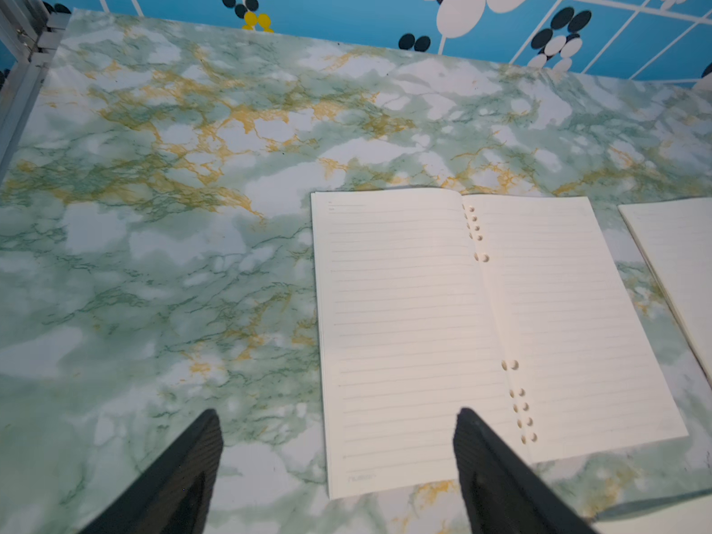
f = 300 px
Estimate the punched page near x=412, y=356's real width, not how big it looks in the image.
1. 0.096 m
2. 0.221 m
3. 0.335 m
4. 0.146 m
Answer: 4
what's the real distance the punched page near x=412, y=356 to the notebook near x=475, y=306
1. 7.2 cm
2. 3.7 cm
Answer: 1
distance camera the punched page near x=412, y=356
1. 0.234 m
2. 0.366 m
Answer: 1
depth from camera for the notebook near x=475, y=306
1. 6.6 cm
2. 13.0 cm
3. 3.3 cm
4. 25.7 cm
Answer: 4
